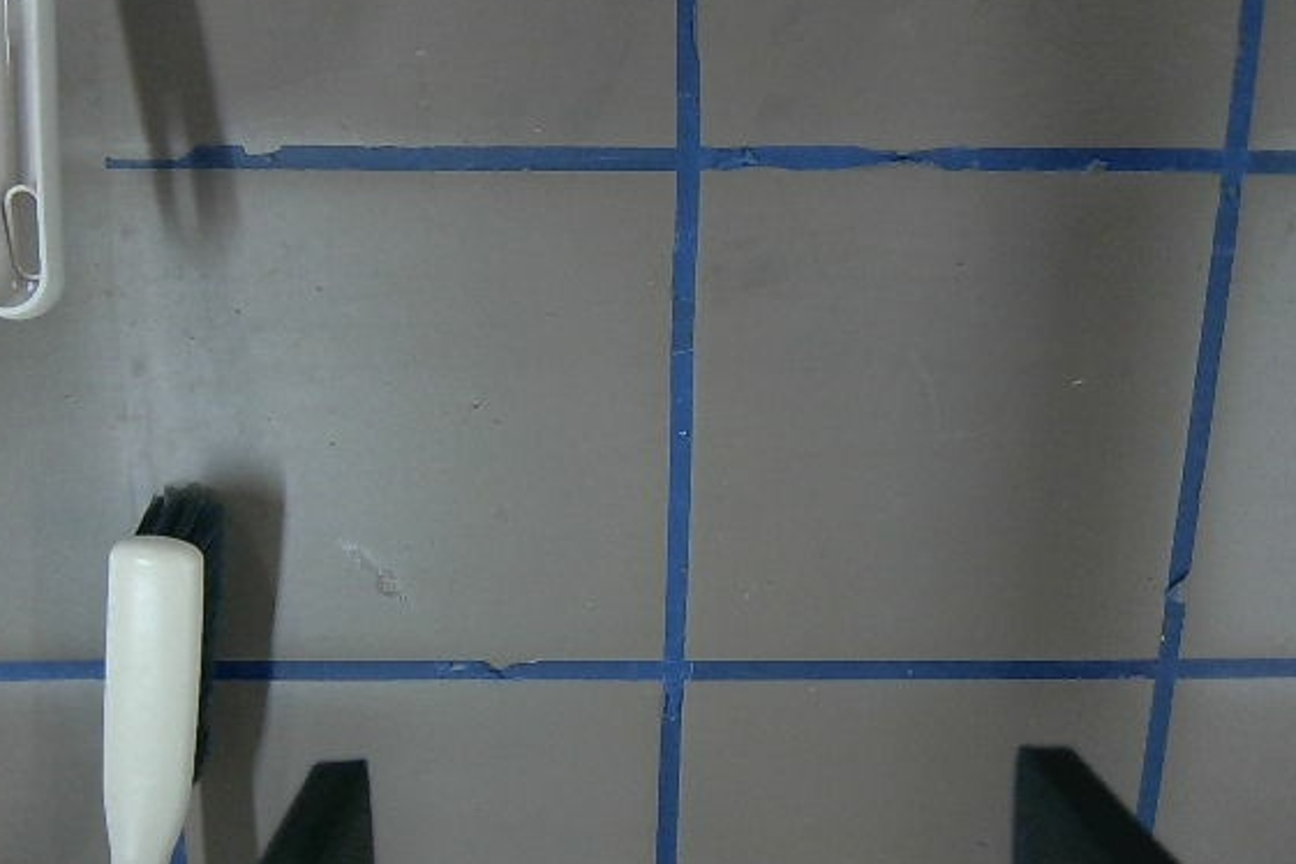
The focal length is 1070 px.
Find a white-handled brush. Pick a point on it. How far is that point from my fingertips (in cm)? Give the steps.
Where the fingertips would meet: pixel (684, 779), depth ~ 16.0 cm
White-handled brush: pixel (162, 576), depth ~ 44.6 cm
Ahead = object depth - fingertip depth = 44.6 - 16.0 = 28.6 cm
Right of the fingertips ~ -19.6 cm
Down from the fingertips ~ 1.9 cm
Distance = sqrt(ahead**2 + right**2 + down**2) = sqrt(28.6**2 + (-19.6)**2 + 1.9**2) = 34.7 cm
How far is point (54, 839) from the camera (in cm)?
53.0
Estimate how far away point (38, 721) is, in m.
0.516
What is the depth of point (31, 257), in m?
0.391
